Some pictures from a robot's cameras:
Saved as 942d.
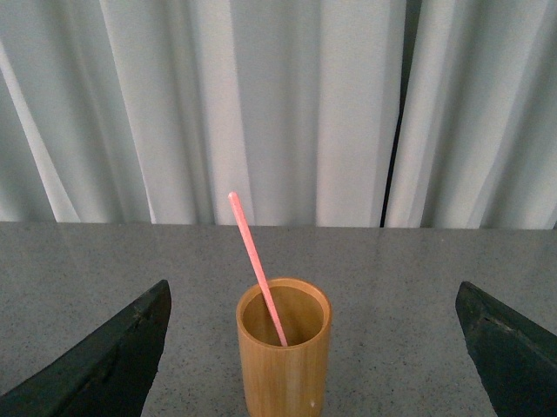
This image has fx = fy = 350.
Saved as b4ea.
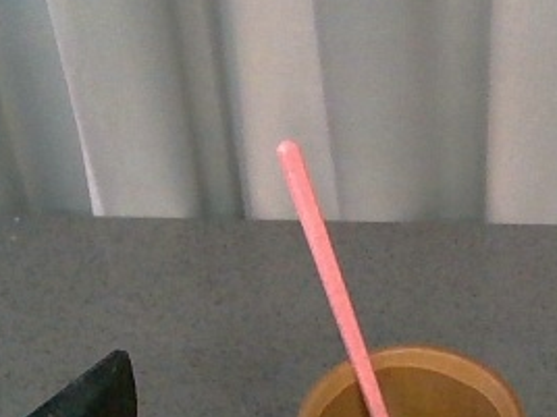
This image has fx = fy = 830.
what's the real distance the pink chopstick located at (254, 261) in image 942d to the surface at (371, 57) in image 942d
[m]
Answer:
0.35 m
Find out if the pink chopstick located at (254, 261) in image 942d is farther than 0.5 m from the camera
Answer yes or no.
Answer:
No
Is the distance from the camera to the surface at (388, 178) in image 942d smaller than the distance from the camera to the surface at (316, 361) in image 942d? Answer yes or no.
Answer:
No
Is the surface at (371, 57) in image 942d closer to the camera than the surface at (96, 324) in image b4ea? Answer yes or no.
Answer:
Yes
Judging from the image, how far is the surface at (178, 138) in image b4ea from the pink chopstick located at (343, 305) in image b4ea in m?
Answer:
0.38 m
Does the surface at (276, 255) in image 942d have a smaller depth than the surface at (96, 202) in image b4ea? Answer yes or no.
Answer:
Yes
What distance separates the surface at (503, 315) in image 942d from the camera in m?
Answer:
0.08 m
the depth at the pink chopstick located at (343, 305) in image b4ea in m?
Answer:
0.31 m
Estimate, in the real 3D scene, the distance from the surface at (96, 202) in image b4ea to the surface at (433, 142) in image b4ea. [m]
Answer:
0.28 m
